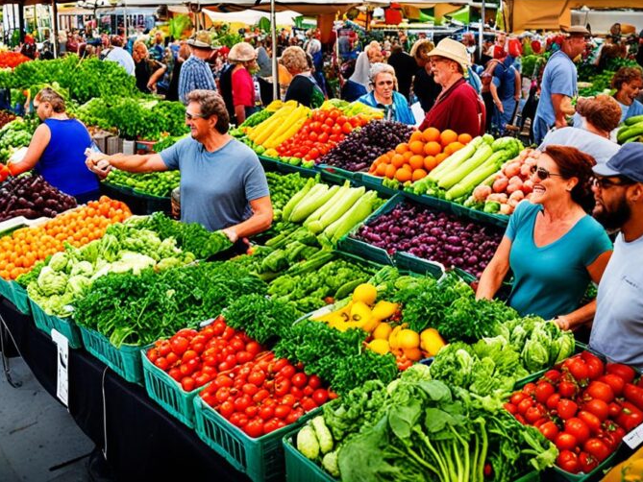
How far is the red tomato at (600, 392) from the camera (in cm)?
253.3
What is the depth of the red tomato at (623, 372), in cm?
266.2
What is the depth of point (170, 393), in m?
2.99
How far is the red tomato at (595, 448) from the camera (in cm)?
233.4
